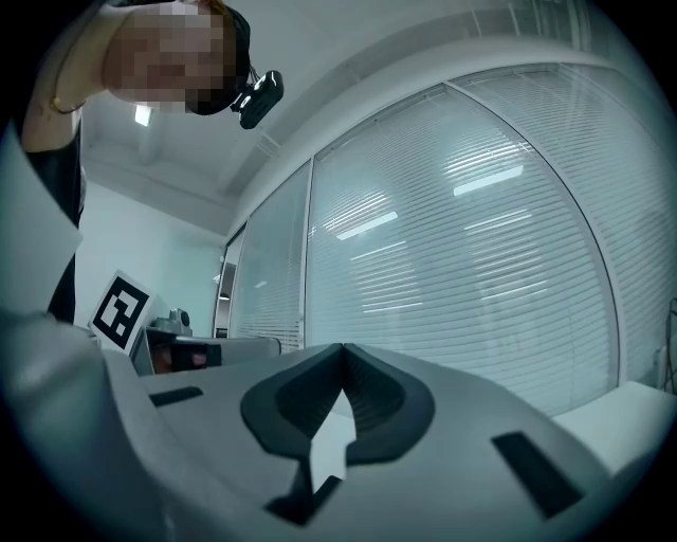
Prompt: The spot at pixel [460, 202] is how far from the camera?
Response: About 42 centimeters from the camera.

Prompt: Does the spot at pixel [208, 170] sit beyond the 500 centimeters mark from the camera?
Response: Nope.

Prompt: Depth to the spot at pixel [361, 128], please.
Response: Roughly 86 centimeters from the viewpoint.

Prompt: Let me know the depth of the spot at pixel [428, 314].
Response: It's roughly 41 centimeters from the lens.

